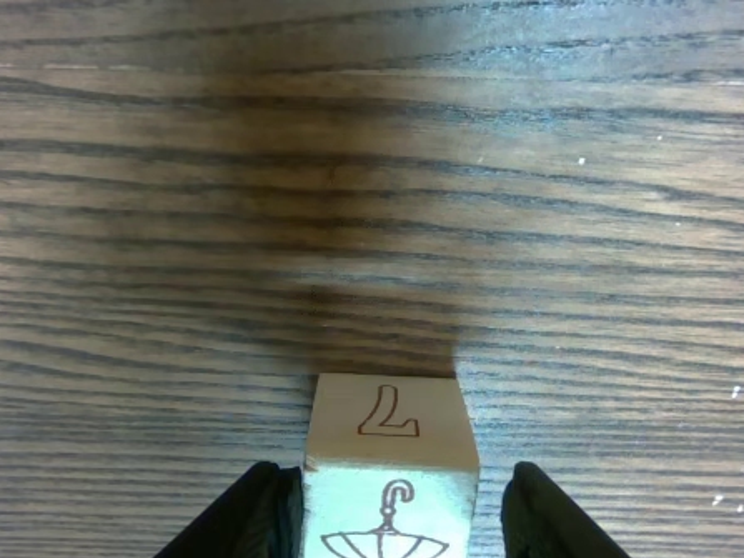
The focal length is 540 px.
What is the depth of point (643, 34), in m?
0.093
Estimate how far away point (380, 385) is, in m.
0.115
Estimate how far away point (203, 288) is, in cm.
11.1
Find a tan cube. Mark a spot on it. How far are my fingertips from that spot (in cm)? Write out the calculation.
Where the fingertips would meet: pixel (376, 492), depth ≈ 9.5 cm
Tan cube: pixel (391, 458), depth ≈ 9.2 cm
Forward = object depth - fingertip depth = 9.2 - 9.5 = -0.3 cm
Right of the fingertips ≈ 0.3 cm
Down from the fingertips ≈ -0.7 cm
Straight-line distance = √(forward² + right² + down²) = √((-0.3)² + 0.3² + (-0.7)²) = 0.8 cm
